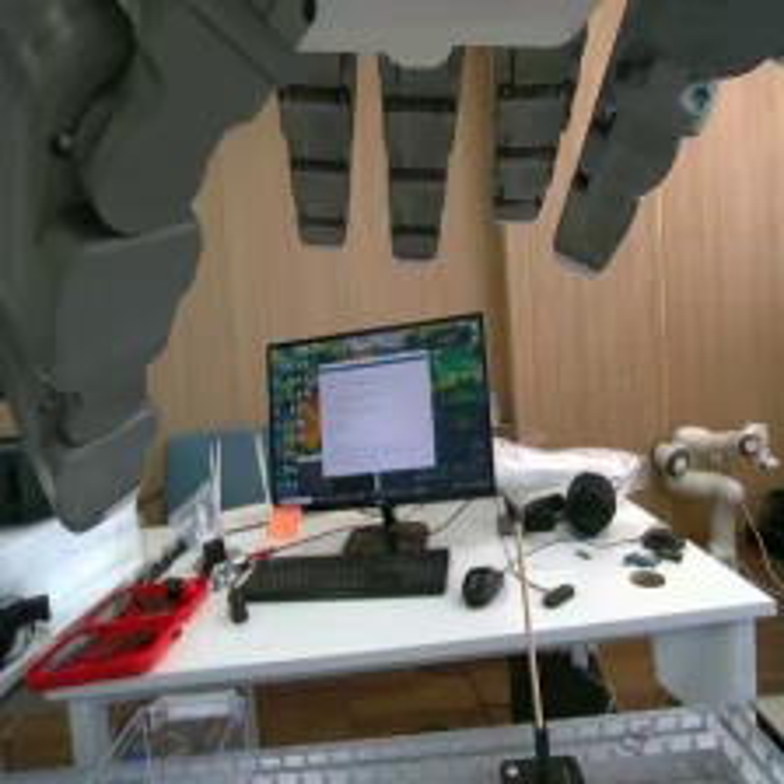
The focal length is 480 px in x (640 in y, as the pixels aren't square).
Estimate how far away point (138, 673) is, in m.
0.773
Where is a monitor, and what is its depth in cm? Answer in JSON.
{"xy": [390, 418], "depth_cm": 112.2}
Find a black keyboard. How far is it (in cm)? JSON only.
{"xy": [425, 572], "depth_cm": 94.7}
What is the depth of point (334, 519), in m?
1.333
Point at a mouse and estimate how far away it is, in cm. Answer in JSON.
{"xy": [481, 586], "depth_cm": 84.2}
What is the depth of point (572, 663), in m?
1.096
